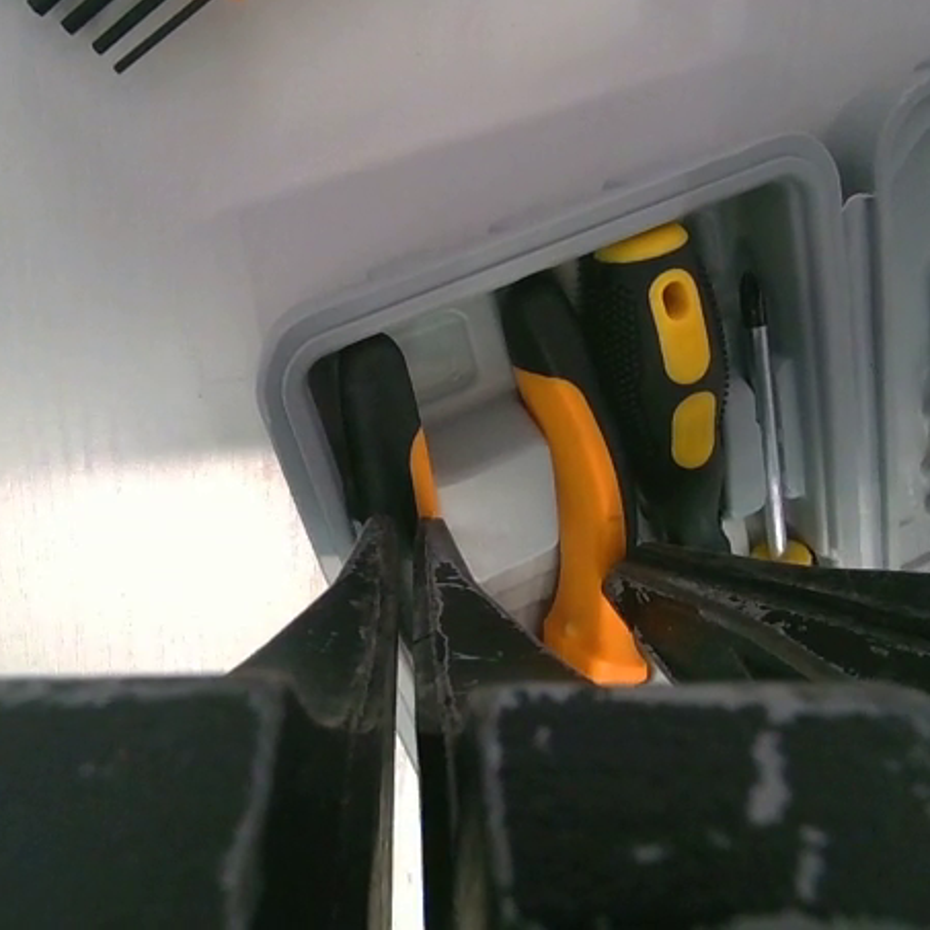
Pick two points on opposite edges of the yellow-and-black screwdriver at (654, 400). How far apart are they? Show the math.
Real size ≈ 2.3 cm
Opposite edges: (613, 414), (724, 378)
Size in the image = √((724 − 613)² + (414 − 378)²) = 117 px
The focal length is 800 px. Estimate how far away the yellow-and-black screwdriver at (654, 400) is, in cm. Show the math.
Distance from the camera = focal length × real size ÷ size in the image = 800 × 2.3 ÷ 117 = 15.7 cm
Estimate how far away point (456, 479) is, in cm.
15.9
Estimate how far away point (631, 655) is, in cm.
18.1
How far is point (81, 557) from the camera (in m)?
0.160
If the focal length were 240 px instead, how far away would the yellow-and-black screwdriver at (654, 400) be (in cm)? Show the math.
Distance from the camera = focal length × real size ÷ size in the image = 240 × 2.3 ÷ 117 = 4.7 cm
